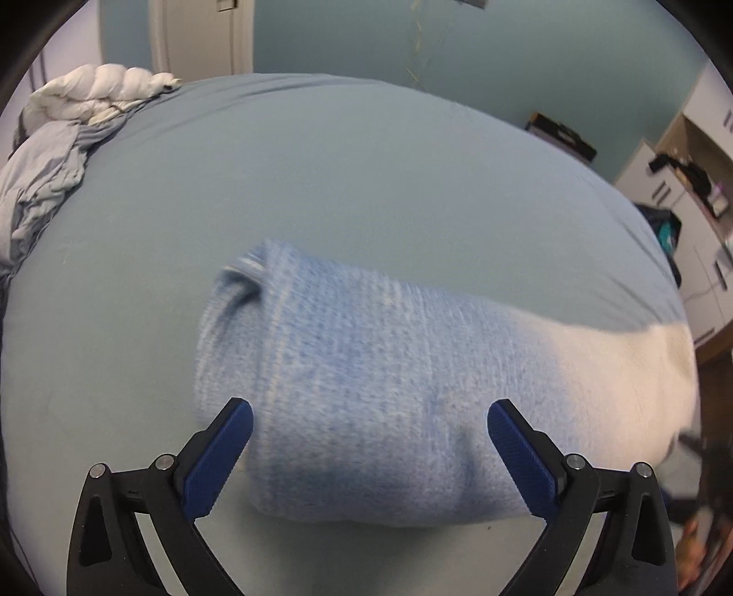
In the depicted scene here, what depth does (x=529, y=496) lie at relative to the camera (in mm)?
69

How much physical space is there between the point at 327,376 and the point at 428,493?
0.07 m

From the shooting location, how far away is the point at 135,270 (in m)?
0.20

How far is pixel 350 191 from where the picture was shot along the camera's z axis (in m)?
0.27

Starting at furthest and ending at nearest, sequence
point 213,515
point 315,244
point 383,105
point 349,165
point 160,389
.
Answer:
1. point 383,105
2. point 349,165
3. point 315,244
4. point 160,389
5. point 213,515

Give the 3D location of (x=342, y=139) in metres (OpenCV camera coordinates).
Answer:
(-0.034, -0.231, 0.323)

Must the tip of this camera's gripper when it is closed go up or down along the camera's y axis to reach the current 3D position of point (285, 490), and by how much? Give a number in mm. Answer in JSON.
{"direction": "down", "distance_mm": 43}

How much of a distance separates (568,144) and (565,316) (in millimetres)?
1388

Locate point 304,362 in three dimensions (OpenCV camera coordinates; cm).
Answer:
(-2.8, 2.2, 12.3)

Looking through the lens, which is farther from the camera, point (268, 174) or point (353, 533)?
point (268, 174)

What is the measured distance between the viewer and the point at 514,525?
14.9cm

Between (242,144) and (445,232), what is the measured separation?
0.29 meters

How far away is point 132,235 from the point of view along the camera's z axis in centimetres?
22.0

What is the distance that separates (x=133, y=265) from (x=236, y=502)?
0.23 meters

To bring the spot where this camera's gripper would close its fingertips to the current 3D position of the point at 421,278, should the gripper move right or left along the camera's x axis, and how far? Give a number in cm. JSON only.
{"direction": "right", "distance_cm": 4.4}

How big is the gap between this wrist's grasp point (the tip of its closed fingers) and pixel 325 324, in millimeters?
36

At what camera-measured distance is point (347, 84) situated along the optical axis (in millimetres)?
462

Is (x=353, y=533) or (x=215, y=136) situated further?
(x=215, y=136)

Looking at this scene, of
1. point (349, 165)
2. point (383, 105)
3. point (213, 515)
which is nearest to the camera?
point (213, 515)

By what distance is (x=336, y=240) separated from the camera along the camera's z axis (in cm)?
23.3

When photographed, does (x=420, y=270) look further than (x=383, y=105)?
No

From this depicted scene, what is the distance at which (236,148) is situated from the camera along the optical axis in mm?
300

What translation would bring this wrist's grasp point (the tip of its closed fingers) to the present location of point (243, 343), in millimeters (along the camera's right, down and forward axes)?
(-68, -18, 12)

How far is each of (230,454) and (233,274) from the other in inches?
4.07

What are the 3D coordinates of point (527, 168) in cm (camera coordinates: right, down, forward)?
(27.6, -25.2, 38.5)

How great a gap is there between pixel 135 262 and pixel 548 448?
336mm

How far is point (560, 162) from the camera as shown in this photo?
460 mm
